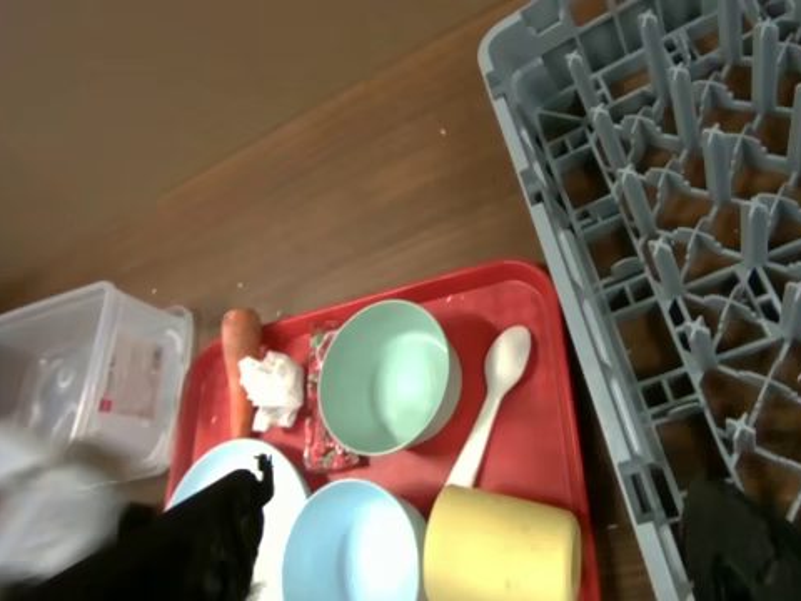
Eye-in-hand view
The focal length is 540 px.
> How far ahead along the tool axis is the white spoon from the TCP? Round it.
about 28 cm
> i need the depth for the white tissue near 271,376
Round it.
about 47 cm
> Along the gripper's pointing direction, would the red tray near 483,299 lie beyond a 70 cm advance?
no
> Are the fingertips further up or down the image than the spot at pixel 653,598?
up
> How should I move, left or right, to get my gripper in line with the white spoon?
right
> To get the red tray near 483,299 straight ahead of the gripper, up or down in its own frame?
down
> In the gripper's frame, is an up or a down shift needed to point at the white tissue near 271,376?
down
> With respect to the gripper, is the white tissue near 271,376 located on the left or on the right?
left
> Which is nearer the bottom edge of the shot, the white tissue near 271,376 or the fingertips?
the fingertips
